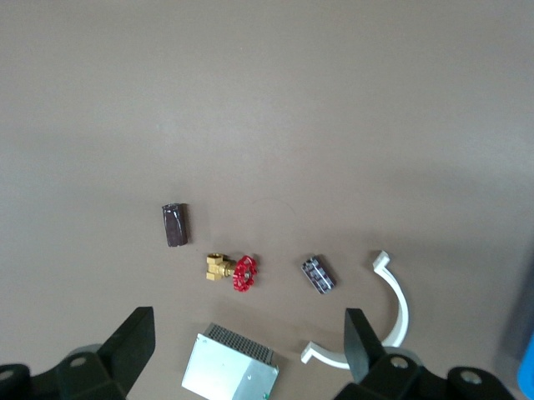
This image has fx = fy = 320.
From the end effector fingertips to the capacitor near <174, 225> it is 33.5 centimeters.
